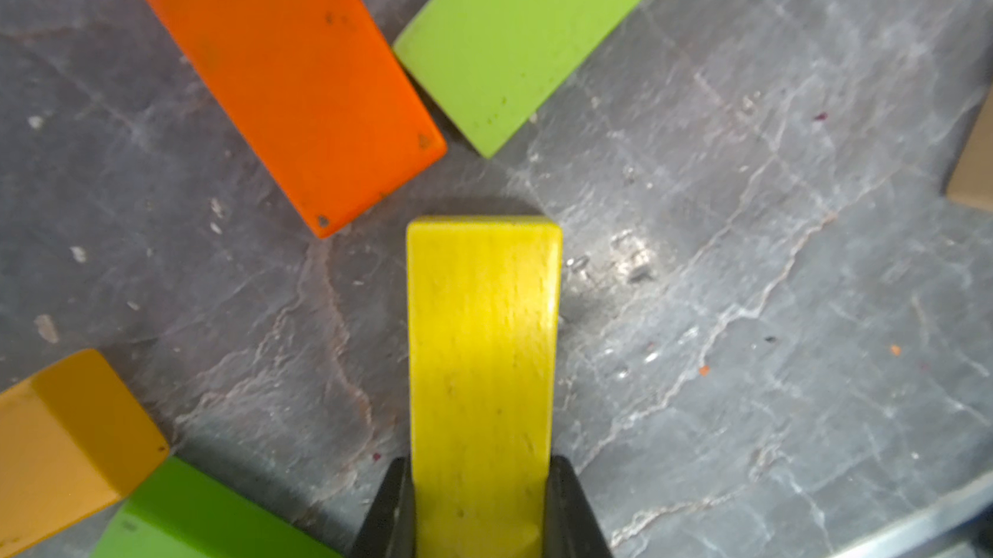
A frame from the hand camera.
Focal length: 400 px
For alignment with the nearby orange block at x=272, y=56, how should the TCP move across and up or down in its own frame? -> 3.3 centimeters left, then 8.7 centimeters up.
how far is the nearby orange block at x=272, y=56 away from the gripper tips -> 9.3 centimeters.
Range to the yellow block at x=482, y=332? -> 7.6 centimeters.
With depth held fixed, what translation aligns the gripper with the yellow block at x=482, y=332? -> 0.1 centimeters right, then 4.2 centimeters up.
